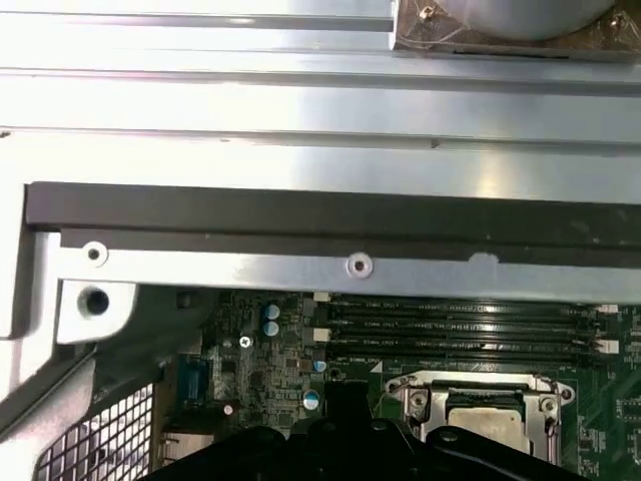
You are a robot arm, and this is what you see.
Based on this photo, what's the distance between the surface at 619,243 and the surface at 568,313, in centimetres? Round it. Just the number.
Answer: 17
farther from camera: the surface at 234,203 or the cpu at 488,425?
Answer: cpu at 488,425
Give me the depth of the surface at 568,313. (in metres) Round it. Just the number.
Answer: 0.21
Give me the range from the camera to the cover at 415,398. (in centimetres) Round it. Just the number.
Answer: 21
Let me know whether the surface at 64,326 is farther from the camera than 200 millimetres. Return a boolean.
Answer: False
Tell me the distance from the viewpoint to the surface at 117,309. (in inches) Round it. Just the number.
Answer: 3
